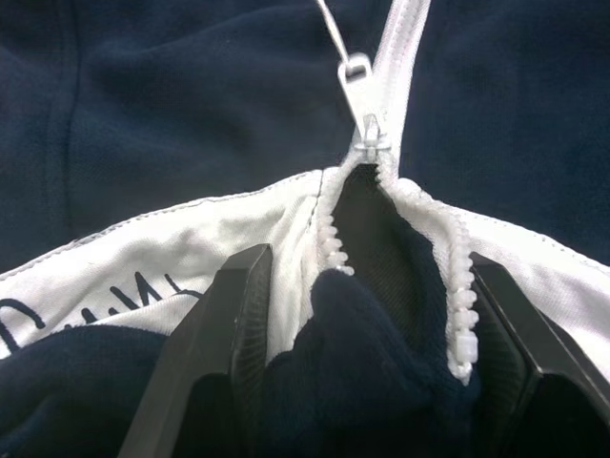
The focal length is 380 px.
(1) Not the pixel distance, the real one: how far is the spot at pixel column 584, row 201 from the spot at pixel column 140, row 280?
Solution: roughly 119 millimeters
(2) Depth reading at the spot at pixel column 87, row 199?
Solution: Around 105 millimeters.
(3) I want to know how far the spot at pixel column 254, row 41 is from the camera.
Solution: Somewhere near 112 millimeters.
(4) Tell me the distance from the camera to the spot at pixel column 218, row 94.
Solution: It's about 110 millimeters away.
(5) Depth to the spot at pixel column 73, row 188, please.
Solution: 105 millimeters.
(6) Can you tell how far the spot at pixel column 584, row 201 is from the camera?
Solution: The camera is 99 millimeters from the spot at pixel column 584, row 201.
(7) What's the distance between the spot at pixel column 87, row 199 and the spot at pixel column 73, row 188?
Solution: The distance is about 5 millimeters.
